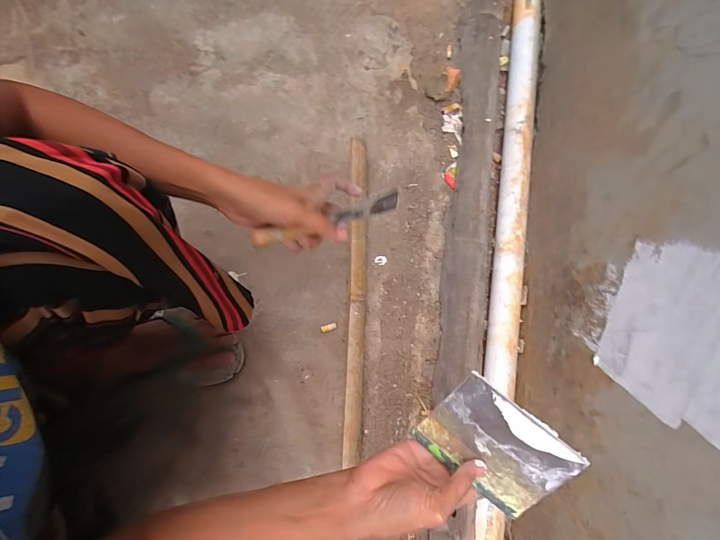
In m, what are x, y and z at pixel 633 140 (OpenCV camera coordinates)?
(0.319, -0.151, 0.420)

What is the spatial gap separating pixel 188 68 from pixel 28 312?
2.042ft

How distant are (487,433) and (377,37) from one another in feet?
2.37

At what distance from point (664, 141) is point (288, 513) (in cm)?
50.7

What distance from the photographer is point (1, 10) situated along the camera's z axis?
0.69m

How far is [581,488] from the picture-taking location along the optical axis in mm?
401

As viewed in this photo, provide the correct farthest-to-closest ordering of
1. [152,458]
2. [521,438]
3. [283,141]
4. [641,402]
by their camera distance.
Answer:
1. [283,141]
2. [152,458]
3. [641,402]
4. [521,438]

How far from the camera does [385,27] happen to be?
0.72 metres

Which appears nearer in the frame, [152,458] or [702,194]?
[702,194]

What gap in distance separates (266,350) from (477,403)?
0.39m

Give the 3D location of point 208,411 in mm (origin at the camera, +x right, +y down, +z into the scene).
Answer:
(-242, 226, 573)

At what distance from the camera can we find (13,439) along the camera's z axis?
0.756 ft

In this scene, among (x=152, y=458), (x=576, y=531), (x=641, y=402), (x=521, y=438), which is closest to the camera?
(x=521, y=438)

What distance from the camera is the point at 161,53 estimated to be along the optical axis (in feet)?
2.29

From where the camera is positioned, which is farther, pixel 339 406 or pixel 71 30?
pixel 71 30

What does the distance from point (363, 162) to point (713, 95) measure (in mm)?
440

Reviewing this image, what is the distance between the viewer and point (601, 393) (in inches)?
15.50

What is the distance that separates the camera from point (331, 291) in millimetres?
622

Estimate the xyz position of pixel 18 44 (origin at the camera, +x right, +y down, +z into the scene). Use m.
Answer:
(-0.640, -0.423, 0.675)

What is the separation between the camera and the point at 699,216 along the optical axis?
12.67 inches

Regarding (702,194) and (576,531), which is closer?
(702,194)

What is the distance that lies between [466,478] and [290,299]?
0.40 meters

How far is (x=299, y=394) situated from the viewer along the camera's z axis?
588mm
